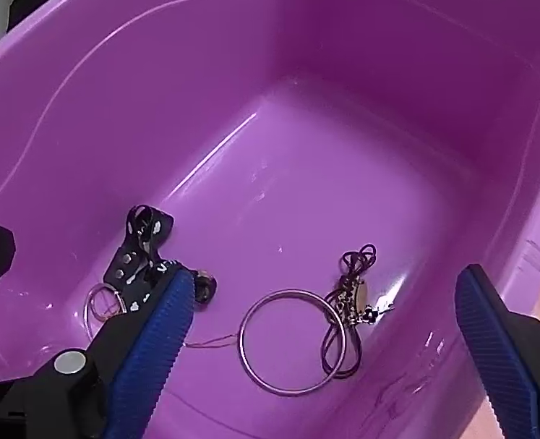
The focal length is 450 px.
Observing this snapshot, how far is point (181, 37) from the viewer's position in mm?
279

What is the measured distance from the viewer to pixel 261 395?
0.924 feet

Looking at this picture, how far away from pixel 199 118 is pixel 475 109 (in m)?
0.21

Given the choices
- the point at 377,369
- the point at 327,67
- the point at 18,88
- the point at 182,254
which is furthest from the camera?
the point at 327,67

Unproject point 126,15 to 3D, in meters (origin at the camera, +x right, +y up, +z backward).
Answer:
(-0.089, 0.118, -0.235)

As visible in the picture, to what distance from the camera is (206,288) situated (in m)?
0.30

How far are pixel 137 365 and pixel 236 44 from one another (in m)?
0.29

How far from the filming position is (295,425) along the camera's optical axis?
0.27 meters

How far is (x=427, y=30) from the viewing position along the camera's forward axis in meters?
0.27

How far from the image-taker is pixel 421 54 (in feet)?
0.95

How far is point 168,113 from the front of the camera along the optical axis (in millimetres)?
311

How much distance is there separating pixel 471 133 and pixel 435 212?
6.7cm

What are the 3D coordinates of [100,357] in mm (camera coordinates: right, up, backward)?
(-36, -29, -86)

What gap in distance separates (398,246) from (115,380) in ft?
0.87

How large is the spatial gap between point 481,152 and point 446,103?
48 mm

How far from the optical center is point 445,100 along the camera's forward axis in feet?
1.00

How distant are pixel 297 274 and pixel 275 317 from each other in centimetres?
3.5

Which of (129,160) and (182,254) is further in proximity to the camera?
(182,254)

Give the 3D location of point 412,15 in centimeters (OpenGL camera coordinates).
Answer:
(9.6, 13.9, -27.0)

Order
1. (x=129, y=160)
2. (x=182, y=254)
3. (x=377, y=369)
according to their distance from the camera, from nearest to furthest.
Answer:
(x=377, y=369) < (x=129, y=160) < (x=182, y=254)

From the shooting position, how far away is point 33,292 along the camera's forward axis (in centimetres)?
27.7

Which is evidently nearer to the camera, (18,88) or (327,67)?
(18,88)

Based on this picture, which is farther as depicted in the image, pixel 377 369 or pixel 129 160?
pixel 129 160
